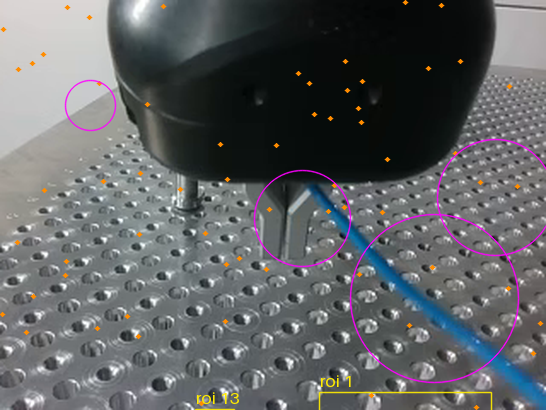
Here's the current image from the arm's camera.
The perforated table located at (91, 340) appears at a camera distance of 191 millimetres.
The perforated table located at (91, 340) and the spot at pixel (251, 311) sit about 64 millimetres from each other.
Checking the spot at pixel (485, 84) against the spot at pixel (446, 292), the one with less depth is the spot at pixel (446, 292).
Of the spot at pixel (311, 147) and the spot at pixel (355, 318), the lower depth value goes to the spot at pixel (311, 147).
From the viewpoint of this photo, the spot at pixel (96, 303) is 211 millimetres away.
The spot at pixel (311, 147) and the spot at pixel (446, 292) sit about 174 millimetres from each other.
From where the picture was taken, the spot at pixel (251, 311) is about 214 millimetres away.
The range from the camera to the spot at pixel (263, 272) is 240 millimetres.
